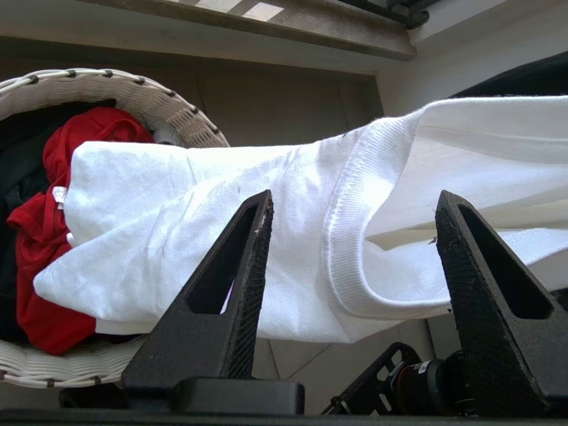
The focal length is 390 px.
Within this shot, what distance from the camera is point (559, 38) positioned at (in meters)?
0.98

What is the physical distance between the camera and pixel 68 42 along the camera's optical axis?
2.332ft

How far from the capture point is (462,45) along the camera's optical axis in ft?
3.85

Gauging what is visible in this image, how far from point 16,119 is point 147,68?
1.571 feet

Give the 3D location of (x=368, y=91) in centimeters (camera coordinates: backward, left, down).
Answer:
(-145.7, -32.8, -46.8)

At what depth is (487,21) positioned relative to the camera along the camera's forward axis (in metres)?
1.08

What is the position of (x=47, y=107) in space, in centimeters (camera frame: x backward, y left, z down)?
(-49.8, 28.8, -12.8)

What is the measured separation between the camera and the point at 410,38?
1216 mm

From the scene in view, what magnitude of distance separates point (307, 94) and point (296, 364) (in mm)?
870

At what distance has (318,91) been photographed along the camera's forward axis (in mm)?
1360

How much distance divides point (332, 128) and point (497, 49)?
0.57 meters

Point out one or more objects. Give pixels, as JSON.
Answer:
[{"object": "shirt", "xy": [349, 237]}]

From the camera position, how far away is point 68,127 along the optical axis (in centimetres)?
47.6

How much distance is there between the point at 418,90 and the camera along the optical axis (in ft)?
4.33

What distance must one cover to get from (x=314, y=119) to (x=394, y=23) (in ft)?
1.28

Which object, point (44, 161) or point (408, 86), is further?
point (408, 86)

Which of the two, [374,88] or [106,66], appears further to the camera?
[374,88]

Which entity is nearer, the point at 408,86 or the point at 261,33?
the point at 261,33
